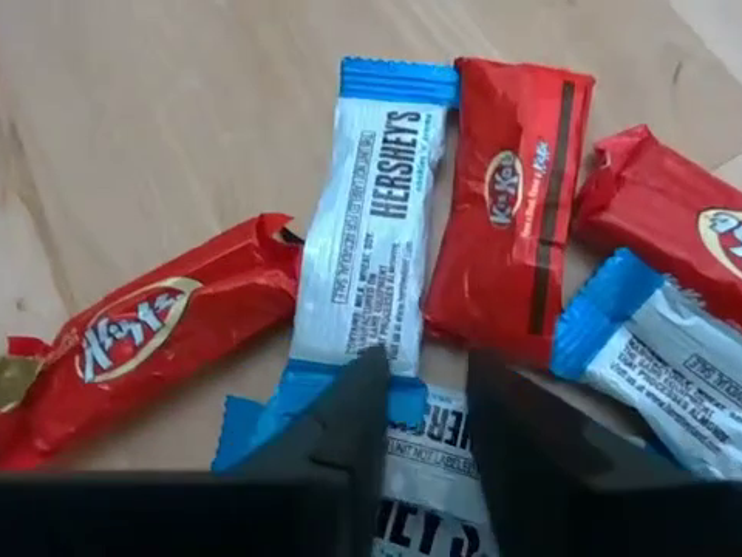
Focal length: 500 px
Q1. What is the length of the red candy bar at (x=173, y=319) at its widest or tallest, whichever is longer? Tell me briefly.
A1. About 2.9 inches.

